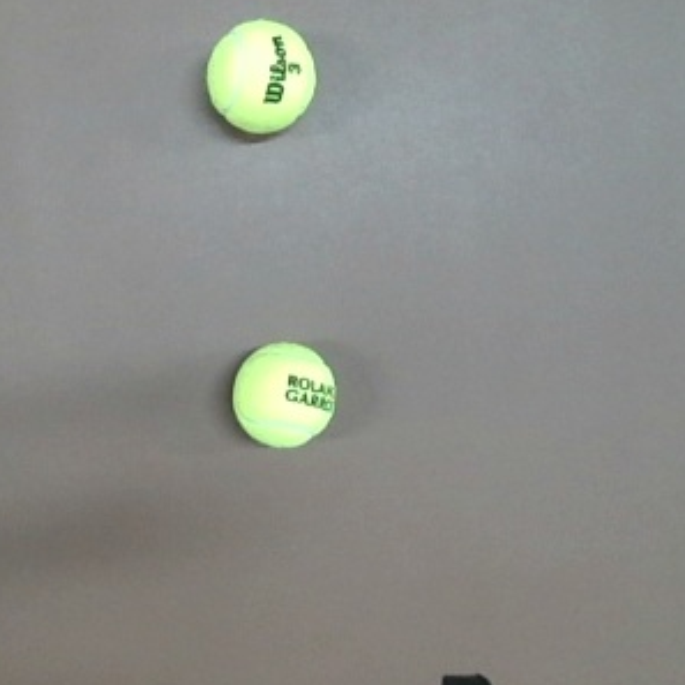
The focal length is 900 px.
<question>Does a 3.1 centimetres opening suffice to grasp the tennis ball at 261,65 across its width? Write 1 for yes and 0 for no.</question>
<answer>0</answer>
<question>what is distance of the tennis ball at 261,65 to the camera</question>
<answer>0.537 metres</answer>
